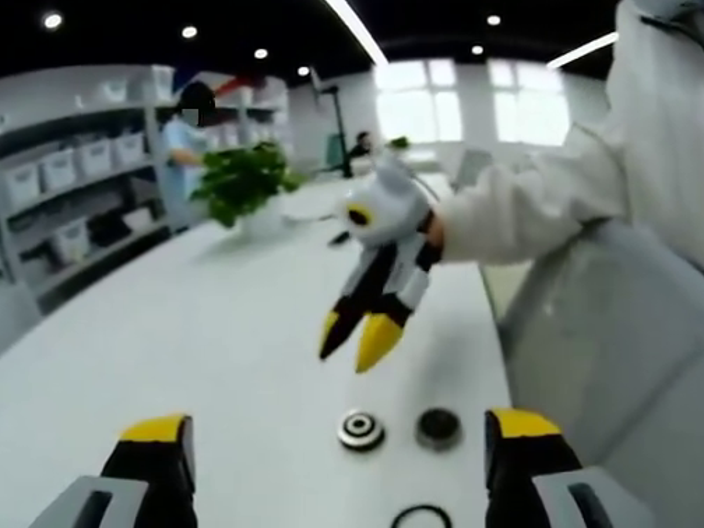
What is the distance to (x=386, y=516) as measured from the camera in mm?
168

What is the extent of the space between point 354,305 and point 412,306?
0.202 ft

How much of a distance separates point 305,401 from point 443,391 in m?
0.151

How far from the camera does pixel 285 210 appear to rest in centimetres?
127.3

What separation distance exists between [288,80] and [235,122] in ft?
6.920

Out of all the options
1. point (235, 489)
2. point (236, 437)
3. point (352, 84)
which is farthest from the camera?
point (352, 84)

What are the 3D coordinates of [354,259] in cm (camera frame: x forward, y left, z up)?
(65.9, -0.5, 1.1)

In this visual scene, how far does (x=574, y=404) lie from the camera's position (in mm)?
196

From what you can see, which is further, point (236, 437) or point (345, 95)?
point (345, 95)

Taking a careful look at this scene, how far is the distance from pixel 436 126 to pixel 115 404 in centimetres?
541.3

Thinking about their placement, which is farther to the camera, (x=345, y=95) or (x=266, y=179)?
(x=345, y=95)

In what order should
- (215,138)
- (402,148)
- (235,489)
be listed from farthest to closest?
(402,148) → (215,138) → (235,489)

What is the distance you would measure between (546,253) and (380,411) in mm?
282

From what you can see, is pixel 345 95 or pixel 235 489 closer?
pixel 235 489

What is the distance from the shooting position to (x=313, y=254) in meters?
0.715

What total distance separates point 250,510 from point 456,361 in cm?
27.4

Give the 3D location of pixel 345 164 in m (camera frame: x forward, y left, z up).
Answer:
(2.145, 0.041, 0.749)

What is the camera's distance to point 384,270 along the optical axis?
11.88 inches

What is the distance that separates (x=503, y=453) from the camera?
0.237 ft

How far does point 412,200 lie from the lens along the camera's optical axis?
0.266 metres

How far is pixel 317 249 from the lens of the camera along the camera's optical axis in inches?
29.67

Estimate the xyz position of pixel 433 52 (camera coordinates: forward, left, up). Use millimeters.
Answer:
(4145, -1495, 3741)

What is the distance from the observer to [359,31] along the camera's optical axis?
9.679 feet
